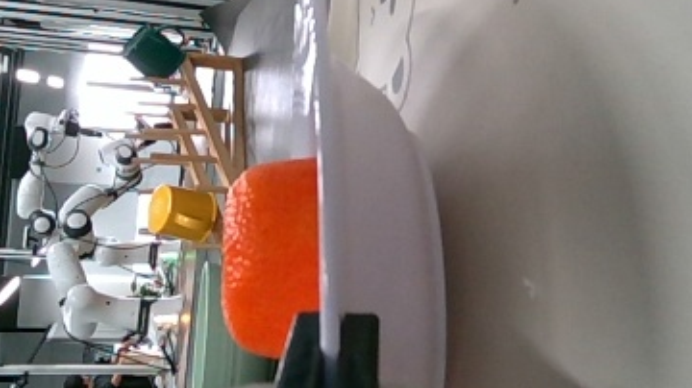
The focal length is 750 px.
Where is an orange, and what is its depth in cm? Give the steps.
Position in the image: (271, 256)
Opposite edges: (268, 165), (272, 360)
Apparent size = √((272 - 268)² + (360 - 165)²) = 195 px
Actual size ≈ 5.6 cm
Distance = focal length · actual size / apparent size = 750 · 5.6 / 195 = 21.5 cm
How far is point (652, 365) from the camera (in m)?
0.131
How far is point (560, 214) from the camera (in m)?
0.168
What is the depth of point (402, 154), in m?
0.193
